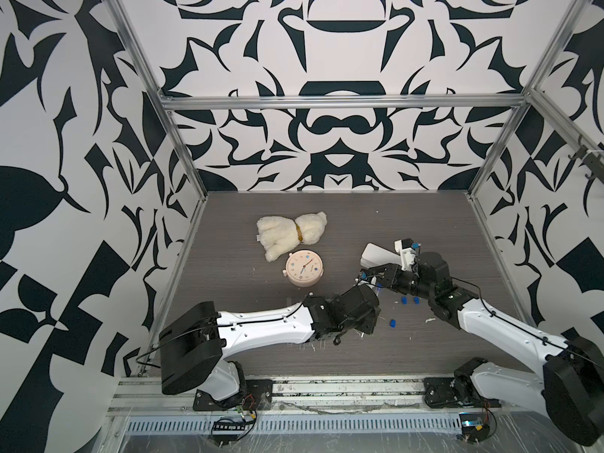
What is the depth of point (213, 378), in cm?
53.0
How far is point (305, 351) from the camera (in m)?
0.83
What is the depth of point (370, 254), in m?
0.99
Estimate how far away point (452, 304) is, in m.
0.61
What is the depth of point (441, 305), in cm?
63.5
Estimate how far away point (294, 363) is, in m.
0.81
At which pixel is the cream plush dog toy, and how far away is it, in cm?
(277, 235), 96.4 cm
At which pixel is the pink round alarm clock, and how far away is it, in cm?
(304, 267), 96.7 cm
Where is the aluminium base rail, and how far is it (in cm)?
(389, 397), 75.6 cm
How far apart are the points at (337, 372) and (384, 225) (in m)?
0.56
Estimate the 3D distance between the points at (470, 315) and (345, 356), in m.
0.39
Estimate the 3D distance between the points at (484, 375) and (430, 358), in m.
0.21
